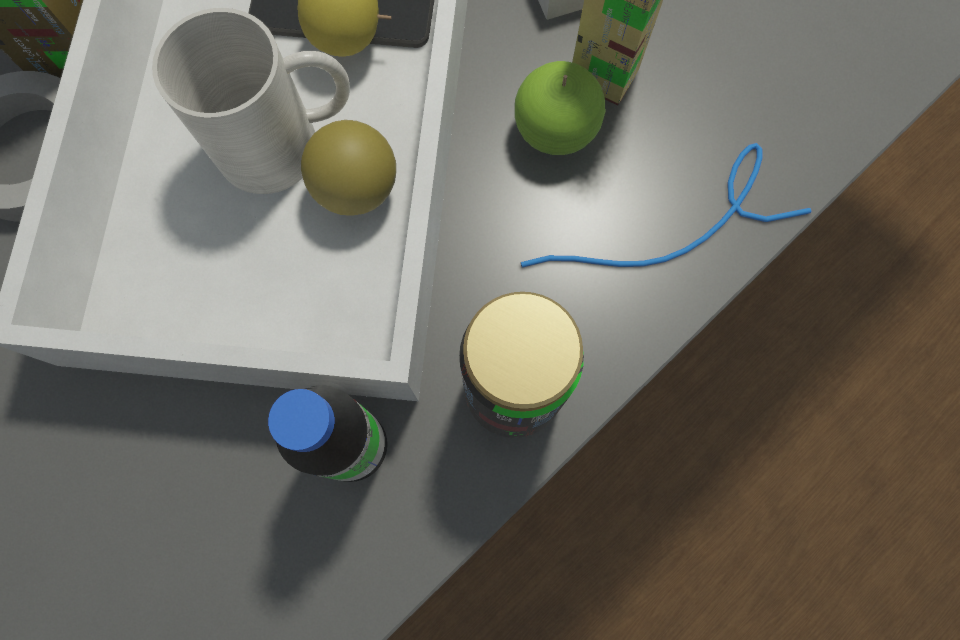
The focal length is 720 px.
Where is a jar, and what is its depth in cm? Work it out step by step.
Position in the image: (520, 363)
Opposite edges: (467, 326), (567, 398)
Size in pixels = sqrt((567 - 467)**2 + (398 - 326)**2) = 123 px
True size ~ 6.5 cm
Distance = focal length * true size / size in pixels = 720 * 6.5 / 123 = 38.0 cm
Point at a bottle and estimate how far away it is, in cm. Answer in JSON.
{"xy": [327, 434], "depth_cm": 35.7}
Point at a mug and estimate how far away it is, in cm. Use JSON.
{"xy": [226, 77], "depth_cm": 51.5}
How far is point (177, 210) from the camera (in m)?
0.54
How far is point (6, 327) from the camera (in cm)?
44.0
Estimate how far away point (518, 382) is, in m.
0.37
